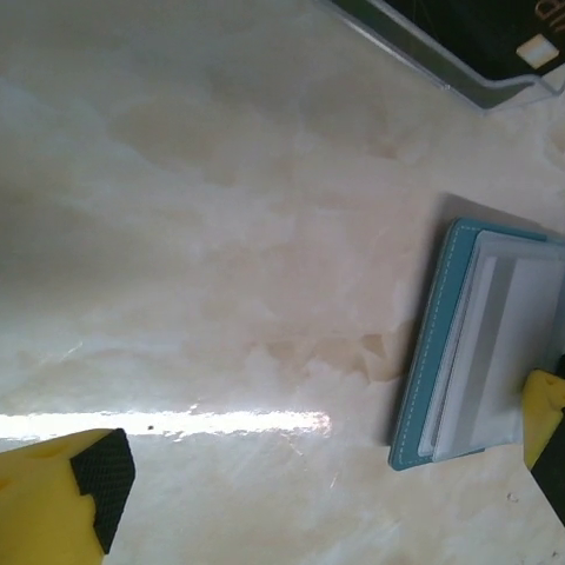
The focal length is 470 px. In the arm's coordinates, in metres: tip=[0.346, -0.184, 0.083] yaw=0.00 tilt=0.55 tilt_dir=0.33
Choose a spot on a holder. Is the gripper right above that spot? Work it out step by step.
Holder: at (432, 353)
Where the gripper would land: (244, 339)
Error right in the image ~ 0.069 m
Error up in the image ~ -0.015 m
Image right, in the arm's axes = (cos(yaw), sin(yaw)) = (cos(0.00), sin(0.00)) = (1.000, 0.000)
Image up, in the arm's axes = (-sin(yaw), cos(yaw)) = (0.000, 1.000)
Move = error right * image right + error up * image up = 0.069 * (1.000, 0.000) + (-0.015) * (0.000, 1.000) = (0.069, -0.015) m
New position = tip + move = (0.346, -0.184) + (0.069, -0.015) = (0.415, -0.199) m
Length of the move = sqrt(0.069**2 + (-0.015)**2) = 0.071 m
Lined up (within 0.02 m)? 0.071 >= 0.02, so no
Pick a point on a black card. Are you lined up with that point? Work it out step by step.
Black card: at (498, 30)
Where the gripper would land: (244, 339)
Error right in the image ~ 0.072 m
Error up in the image ~ 0.094 m
Image right, in the arm's axes = (cos(yaw), sin(yaw)) = (cos(0.00), sin(0.00)) = (1.000, 0.000)
Image up, in the arm's axes = (-sin(yaw), cos(yaw)) = (0.000, 1.000)
Move = error right * image right + error up * image up = 0.072 * (1.000, 0.000) + 0.094 * (0.000, 1.000) = (0.072, 0.094) m
New position = tip + move = (0.346, -0.184) + (0.072, 0.094) = (0.418, -0.090) m
Length of the move = sqrt(0.072**2 + 0.094**2) = 0.118 m
Lined up (within 0.02 m)? 0.118 >= 0.02, so no
